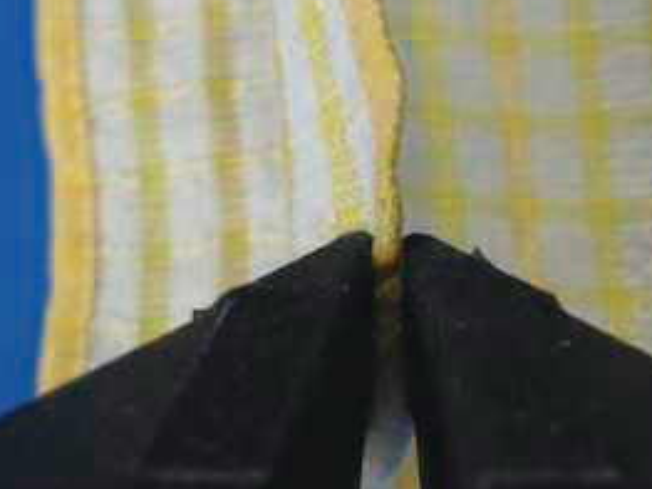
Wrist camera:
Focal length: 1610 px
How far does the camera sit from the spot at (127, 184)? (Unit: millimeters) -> 251 mm.
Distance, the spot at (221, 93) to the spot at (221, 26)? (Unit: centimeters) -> 1.1 cm.
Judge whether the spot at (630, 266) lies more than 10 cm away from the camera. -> Yes.
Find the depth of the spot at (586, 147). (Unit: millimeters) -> 234 mm.
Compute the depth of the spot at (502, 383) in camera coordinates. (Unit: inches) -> 4.1 in.
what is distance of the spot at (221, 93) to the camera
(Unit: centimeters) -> 24.9 cm.
